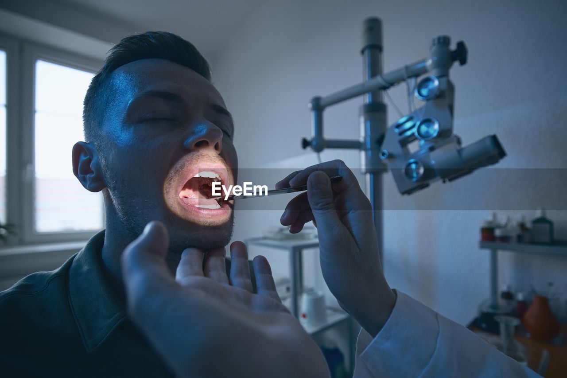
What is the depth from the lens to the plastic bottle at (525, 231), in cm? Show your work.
Edge pixels: (523, 215), (525, 242)
Real size across the line of sight: about 8.7 cm
Size in pixels = sqrt((525 - 523)^2 + (242 - 215)^2) = 27 px
Focal length: about 270 px
Depth = focal length * real size / size in pixels = 270 * 8.7 / 27 = 87.0 cm
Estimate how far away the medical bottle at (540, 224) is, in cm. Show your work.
Edge pixels: (543, 208), (543, 243)
Real size across the line of sight: about 11.0 cm
Size in pixels = 243 - 208 = 35 px
Depth = focal length * real size / size in pixels = 270 * 11.0 / 35 = 84.9 cm
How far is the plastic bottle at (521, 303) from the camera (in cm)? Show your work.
Edge pixels: (521, 292), (521, 319)
Real size across the line of sight: about 8.7 cm
Size in pixels = 319 - 292 = 27 px
Depth = focal length * real size / size in pixels = 270 * 8.7 / 27 = 87.0 cm
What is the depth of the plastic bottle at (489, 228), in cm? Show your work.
Edge pixels: (492, 212), (492, 241)
Real size across the line of sight: about 9.9 cm
Size in pixels = 241 - 212 = 29 px
Depth = focal length * real size / size in pixels = 270 * 9.9 / 29 = 92.2 cm
